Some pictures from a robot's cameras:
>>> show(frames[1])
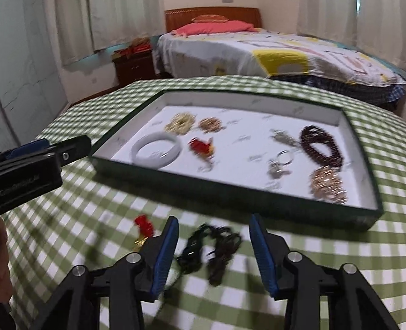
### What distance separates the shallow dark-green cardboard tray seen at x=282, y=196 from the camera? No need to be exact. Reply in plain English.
By my estimate, the shallow dark-green cardboard tray seen at x=282, y=196 is 0.13 meters from the camera.

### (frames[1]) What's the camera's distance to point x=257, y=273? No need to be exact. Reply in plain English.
Seen from the camera, point x=257, y=273 lies at a depth of 0.12 meters.

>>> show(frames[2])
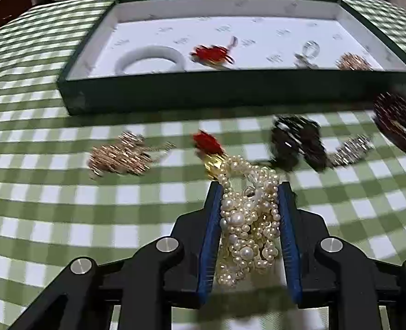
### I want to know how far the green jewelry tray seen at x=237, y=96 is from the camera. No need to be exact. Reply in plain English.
In camera coordinates, the green jewelry tray seen at x=237, y=96 has a depth of 0.21 meters.

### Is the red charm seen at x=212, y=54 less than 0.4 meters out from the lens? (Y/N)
Y

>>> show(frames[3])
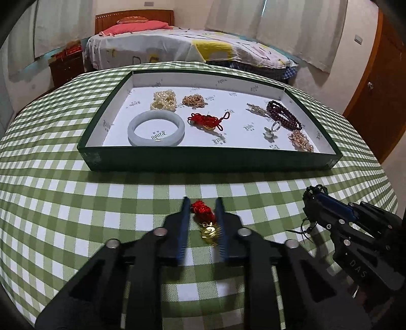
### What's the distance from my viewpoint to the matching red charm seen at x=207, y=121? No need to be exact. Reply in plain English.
From the lens, the matching red charm seen at x=207, y=121 is about 0.19 meters away.

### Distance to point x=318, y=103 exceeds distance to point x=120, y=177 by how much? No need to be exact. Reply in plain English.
With point x=120, y=177 set to zero depth, point x=318, y=103 sits at 0.29 meters.

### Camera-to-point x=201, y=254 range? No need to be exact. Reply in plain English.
Along the camera's viewing axis, point x=201, y=254 is 0.10 meters out.

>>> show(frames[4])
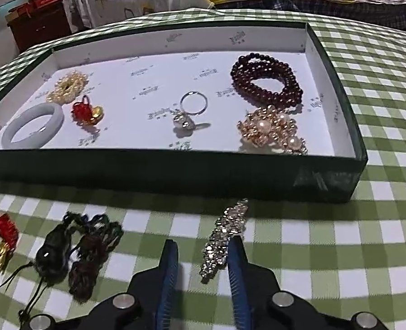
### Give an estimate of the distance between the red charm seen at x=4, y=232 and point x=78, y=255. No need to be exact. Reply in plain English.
Taking depth into account, the red charm seen at x=4, y=232 and point x=78, y=255 are 0.06 meters apart.

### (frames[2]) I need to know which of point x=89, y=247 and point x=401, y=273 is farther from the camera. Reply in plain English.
In terms of distance to the camera, between point x=89, y=247 and point x=401, y=273 the larger belongs to point x=89, y=247.

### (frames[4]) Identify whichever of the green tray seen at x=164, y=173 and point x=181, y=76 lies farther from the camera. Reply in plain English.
Of the green tray seen at x=164, y=173 and point x=181, y=76, the one with the larger depth is point x=181, y=76.

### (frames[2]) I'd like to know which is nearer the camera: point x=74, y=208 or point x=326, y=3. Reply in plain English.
Of point x=74, y=208 and point x=326, y=3, the camera is closer to point x=74, y=208.

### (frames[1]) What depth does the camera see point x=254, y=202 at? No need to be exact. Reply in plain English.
From where the picture was taken, point x=254, y=202 is about 0.15 meters away.

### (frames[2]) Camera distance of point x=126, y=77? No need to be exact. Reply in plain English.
The distance between the lens and point x=126, y=77 is 0.19 meters.

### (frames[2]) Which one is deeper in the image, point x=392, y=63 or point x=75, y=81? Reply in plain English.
Comparing point x=392, y=63 and point x=75, y=81, the more distant object is point x=392, y=63.

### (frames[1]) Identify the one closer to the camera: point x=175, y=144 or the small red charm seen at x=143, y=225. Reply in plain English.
In the comparison between point x=175, y=144 and the small red charm seen at x=143, y=225, the closer to the camera is the small red charm seen at x=143, y=225.

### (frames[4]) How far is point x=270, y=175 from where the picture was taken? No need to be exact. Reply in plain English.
The distance from the camera to point x=270, y=175 is 0.13 meters.

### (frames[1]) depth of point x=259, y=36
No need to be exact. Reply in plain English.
In camera coordinates, point x=259, y=36 has a depth of 1.07 meters.

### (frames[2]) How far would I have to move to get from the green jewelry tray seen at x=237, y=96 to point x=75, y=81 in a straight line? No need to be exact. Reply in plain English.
The estimated distance from point x=75, y=81 to the green jewelry tray seen at x=237, y=96 is 0.13 meters.

